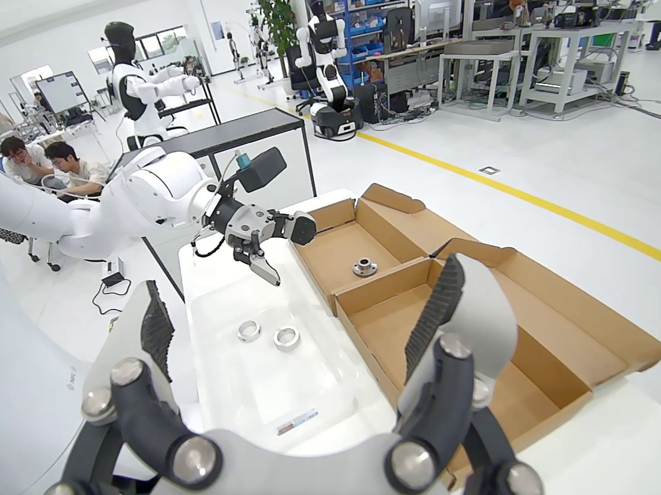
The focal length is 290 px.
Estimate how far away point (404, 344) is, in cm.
50.8
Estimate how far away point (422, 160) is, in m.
2.81
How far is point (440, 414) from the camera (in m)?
0.06
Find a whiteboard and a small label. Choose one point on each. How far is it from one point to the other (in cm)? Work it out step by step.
Whiteboard: at (63, 92), depth ≈ 405.6 cm
Small label: at (312, 414), depth ≈ 44.5 cm
Gap across the image ≈ 453.9 cm
Depth gap = 405.6 − 44.5 = 361.1 cm
Straight-line distance = √(gap across the image² + depth gap²) = √(453.9² + 361.1²) = 580.0 cm
